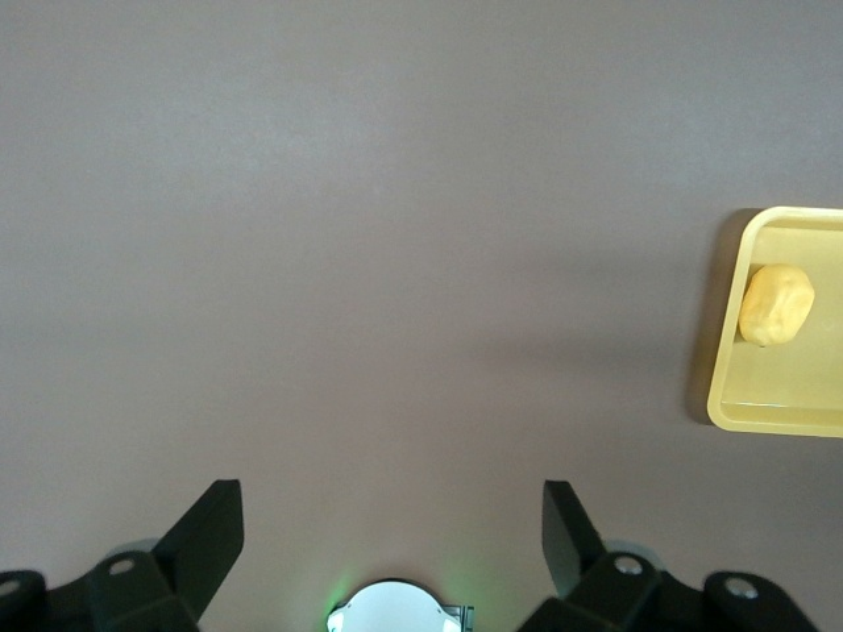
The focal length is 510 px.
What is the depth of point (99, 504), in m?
0.68
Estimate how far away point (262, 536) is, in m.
0.68
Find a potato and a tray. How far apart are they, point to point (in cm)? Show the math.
Potato: at (775, 303), depth ≈ 53.3 cm
Tray: at (792, 411), depth ≈ 60.4 cm
Difference across the image ≈ 14.5 cm
Depth difference = 60.4 - 53.3 = 7.1 cm
Straight-line distance = √(difference across the image² + depth difference²) = √(14.5² + 7.1²) = 16.1 cm
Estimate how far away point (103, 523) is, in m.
0.69
